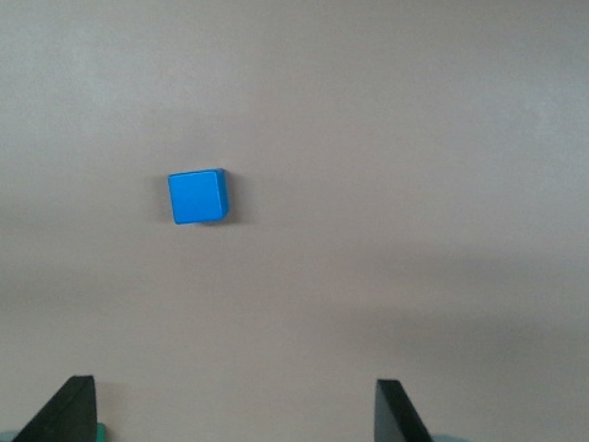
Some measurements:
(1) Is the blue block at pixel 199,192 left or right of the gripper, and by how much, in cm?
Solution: Maybe 6 cm left.
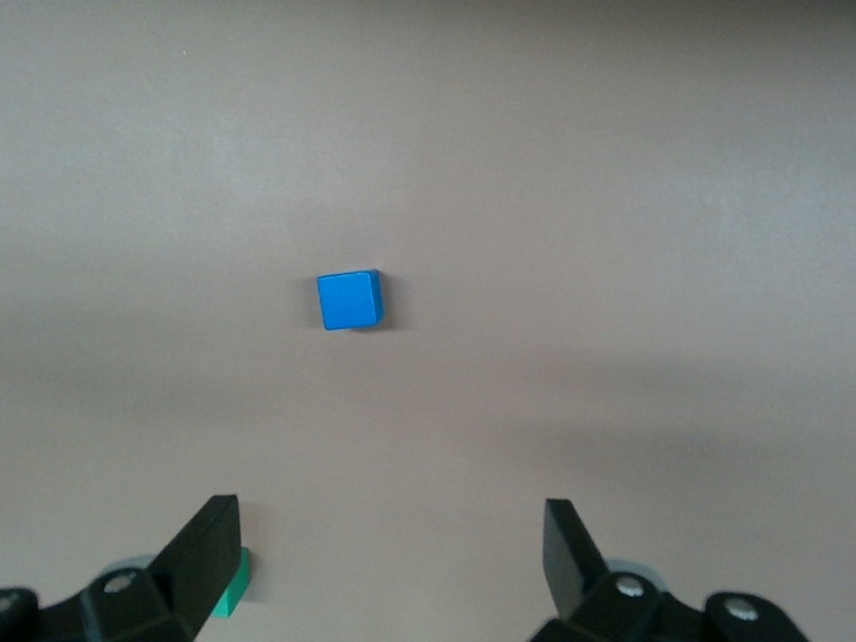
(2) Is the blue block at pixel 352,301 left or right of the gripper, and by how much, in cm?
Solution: Maybe 6 cm left.
